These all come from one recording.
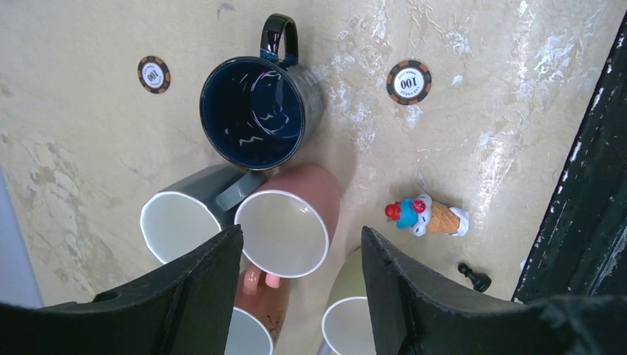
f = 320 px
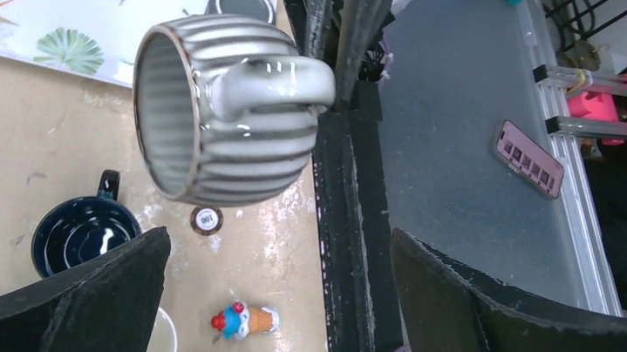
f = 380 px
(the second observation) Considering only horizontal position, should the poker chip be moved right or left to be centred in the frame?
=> Right
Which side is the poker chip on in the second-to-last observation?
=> Right
